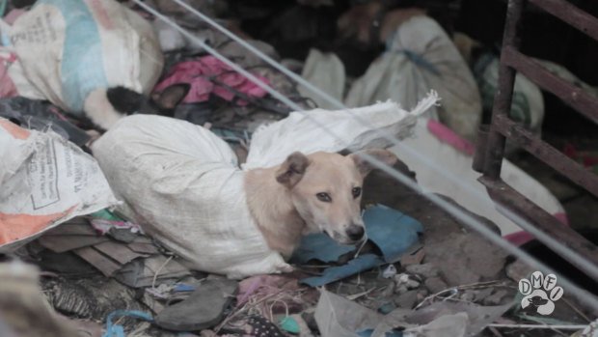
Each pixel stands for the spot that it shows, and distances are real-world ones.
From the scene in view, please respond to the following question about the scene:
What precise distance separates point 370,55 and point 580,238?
11.1 ft

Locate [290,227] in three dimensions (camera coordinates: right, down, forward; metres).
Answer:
(-0.04, 0.26, 3.33)

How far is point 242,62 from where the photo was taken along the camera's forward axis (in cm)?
493

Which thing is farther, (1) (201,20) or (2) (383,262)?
(1) (201,20)

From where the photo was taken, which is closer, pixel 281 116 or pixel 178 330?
pixel 178 330

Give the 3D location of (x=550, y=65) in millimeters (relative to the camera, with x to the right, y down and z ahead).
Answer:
(1818, -747, 5469)

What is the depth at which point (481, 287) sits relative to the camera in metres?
3.25

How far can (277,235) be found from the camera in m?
3.33

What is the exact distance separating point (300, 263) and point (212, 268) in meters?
0.42

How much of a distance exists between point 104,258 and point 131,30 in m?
1.65

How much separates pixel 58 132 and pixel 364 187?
1618mm

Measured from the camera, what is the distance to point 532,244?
3754 millimetres

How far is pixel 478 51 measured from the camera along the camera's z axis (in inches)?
234

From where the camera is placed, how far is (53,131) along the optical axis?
3434mm

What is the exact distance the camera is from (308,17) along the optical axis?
649 cm

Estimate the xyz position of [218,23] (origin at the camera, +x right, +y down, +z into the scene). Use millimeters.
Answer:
(-557, -1001, 5230)

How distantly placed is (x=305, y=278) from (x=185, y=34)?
1919 mm

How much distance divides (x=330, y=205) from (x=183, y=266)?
79 centimetres

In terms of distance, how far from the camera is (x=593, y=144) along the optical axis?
5855 millimetres

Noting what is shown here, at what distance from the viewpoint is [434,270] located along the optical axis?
338 cm

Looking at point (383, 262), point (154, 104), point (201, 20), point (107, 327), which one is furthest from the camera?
point (201, 20)

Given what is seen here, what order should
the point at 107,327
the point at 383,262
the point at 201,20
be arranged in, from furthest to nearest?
the point at 201,20 → the point at 383,262 → the point at 107,327
